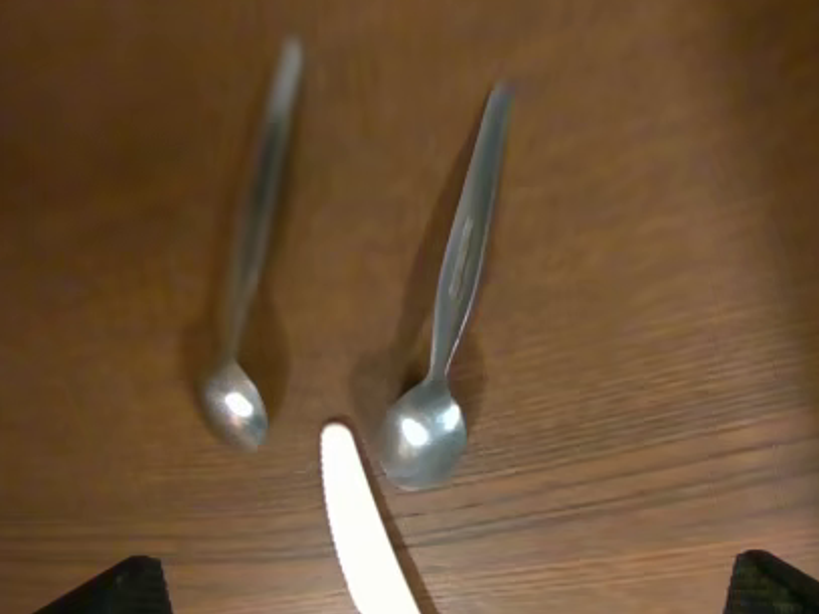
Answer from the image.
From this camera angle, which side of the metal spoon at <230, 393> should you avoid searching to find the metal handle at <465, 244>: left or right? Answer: left
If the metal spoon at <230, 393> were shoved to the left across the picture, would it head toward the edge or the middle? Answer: the edge
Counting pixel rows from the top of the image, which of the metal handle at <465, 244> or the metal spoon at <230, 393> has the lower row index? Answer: the metal handle
